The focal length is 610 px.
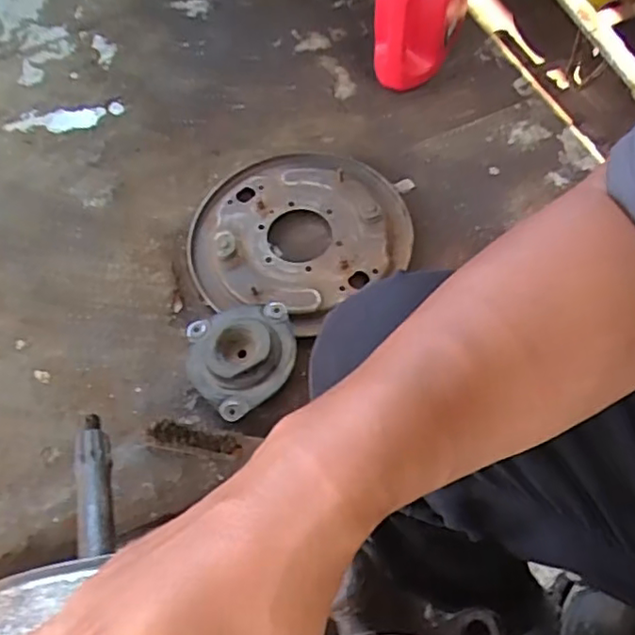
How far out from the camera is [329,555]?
19.3 centimetres

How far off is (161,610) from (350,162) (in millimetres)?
784

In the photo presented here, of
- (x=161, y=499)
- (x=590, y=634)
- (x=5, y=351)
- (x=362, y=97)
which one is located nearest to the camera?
(x=590, y=634)

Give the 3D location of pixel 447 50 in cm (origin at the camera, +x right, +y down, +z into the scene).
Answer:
(21.6, -44.2, 101.4)

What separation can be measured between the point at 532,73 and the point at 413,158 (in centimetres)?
27.2

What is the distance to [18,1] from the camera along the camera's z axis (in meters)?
1.11

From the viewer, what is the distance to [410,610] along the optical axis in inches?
14.90

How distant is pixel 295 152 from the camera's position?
0.93m

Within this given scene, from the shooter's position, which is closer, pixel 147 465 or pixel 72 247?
pixel 147 465

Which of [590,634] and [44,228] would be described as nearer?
[590,634]

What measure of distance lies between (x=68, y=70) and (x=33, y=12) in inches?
6.37

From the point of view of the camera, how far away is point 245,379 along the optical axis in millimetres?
709

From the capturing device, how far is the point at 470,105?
0.95 metres

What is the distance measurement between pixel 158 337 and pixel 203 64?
49.9 cm

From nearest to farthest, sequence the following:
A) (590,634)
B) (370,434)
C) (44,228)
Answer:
(370,434) < (590,634) < (44,228)

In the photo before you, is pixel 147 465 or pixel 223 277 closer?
pixel 147 465

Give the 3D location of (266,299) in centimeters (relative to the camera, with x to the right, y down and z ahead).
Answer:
(-6.7, -2.4, 79.7)

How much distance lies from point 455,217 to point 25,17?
2.790 ft

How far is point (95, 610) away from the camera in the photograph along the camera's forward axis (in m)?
0.19

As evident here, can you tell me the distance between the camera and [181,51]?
1030 millimetres

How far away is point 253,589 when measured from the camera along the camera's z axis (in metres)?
0.18

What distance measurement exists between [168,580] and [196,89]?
931mm

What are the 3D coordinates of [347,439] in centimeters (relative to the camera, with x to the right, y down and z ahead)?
(1.0, 4.2, 21.0)
